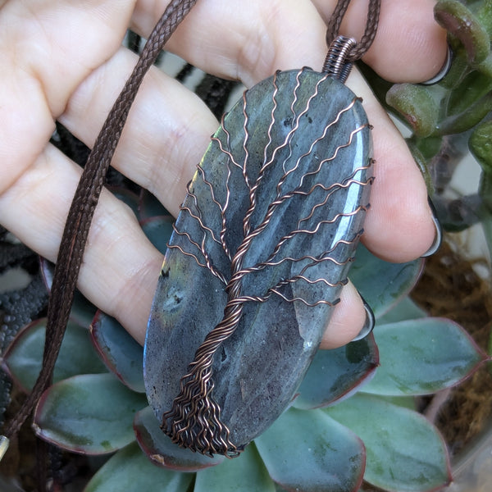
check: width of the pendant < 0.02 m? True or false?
false
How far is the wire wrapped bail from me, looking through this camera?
about 0.159 m
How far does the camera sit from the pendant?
about 0.158 m
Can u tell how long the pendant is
about 0.076 m
